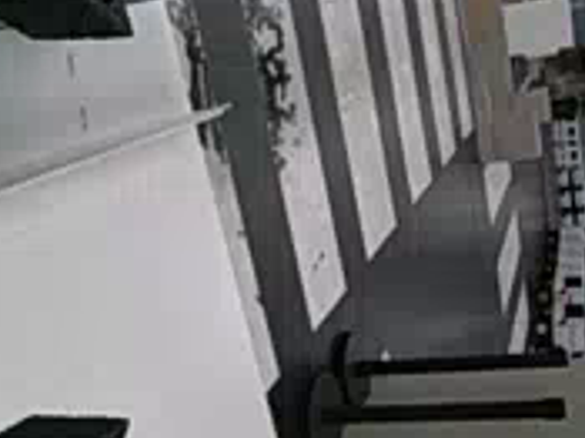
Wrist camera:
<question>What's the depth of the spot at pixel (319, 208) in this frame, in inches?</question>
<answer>113.4 inches.</answer>
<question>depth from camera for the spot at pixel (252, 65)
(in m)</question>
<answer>2.446 meters.</answer>
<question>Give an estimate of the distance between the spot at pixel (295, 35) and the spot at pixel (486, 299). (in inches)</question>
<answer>158.9 inches.</answer>
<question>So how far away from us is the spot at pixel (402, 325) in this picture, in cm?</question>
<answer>376.4 centimeters.</answer>
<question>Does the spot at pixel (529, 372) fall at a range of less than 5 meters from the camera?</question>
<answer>Yes.</answer>
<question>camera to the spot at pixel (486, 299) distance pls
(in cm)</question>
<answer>619.0 centimeters.</answer>
